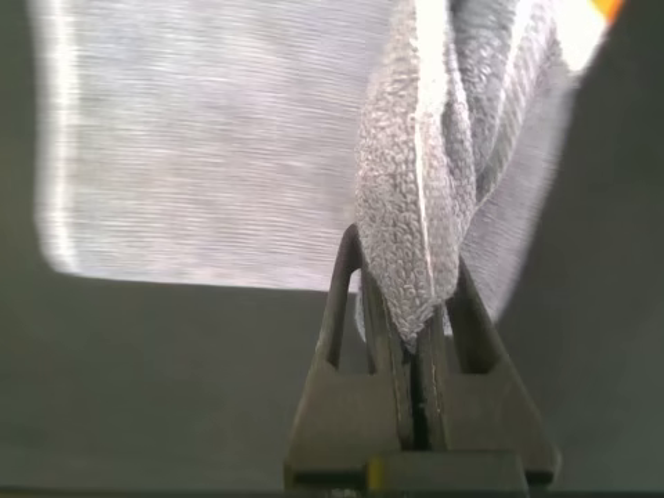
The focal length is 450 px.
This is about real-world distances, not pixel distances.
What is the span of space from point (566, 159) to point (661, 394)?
0.531 ft

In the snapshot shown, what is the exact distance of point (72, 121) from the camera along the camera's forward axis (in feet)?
0.606

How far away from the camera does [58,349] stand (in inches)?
8.55

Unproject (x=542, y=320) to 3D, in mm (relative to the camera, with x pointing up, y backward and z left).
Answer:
(-39, -236, -115)

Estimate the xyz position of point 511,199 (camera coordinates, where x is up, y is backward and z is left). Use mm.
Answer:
(24, -213, -87)

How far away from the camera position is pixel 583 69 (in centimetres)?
20.3

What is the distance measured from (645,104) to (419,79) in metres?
0.170

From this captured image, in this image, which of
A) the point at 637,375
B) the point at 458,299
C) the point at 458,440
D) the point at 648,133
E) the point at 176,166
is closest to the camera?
the point at 458,440

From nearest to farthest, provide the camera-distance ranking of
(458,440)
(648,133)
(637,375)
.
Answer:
(458,440), (648,133), (637,375)

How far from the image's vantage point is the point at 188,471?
0.791ft

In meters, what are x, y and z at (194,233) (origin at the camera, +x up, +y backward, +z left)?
(0.007, -0.202, 0.060)

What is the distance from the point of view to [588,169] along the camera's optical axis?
216 mm

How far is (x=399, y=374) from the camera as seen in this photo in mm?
92

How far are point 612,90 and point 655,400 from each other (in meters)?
0.186

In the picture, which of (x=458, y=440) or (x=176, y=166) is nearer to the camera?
(x=458, y=440)

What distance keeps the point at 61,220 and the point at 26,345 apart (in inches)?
2.55

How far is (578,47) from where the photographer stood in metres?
0.200

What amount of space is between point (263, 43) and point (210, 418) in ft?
0.591

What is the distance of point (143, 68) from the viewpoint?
180mm

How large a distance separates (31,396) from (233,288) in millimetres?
110

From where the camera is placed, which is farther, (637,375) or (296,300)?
(637,375)

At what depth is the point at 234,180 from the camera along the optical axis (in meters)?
0.196

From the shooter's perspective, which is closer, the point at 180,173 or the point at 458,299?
the point at 458,299
